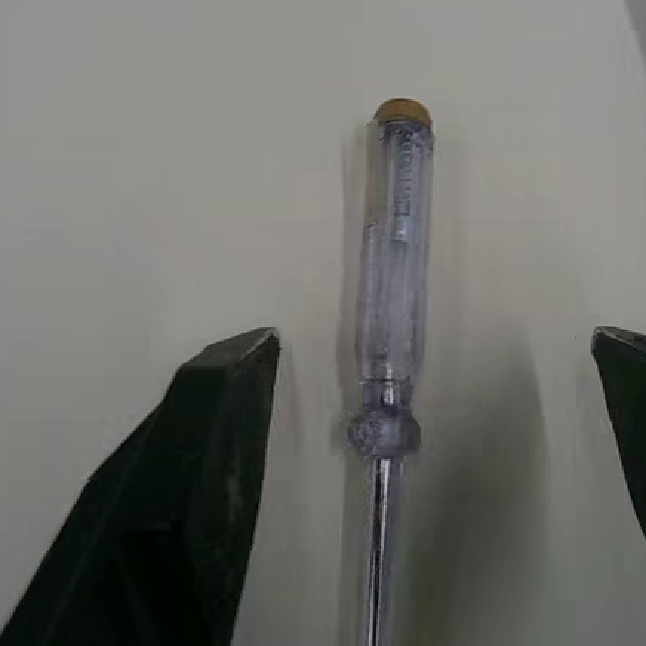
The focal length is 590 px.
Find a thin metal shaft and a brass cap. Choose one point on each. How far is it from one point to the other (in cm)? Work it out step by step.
Thin metal shaft: pixel (384, 471), depth ≈ 10.1 cm
Brass cap: pixel (402, 108), depth ≈ 11.7 cm
Gap in the image plane ≈ 6.8 cm
Depth gap = 11.7 − 10.1 = 1.6 cm
Distance = √(gap in the image plane² + depth gap²) = √(6.8² + 1.6²) = 7.0 cm
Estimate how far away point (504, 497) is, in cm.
10.9
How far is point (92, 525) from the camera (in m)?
0.060
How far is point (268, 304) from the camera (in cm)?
11.5
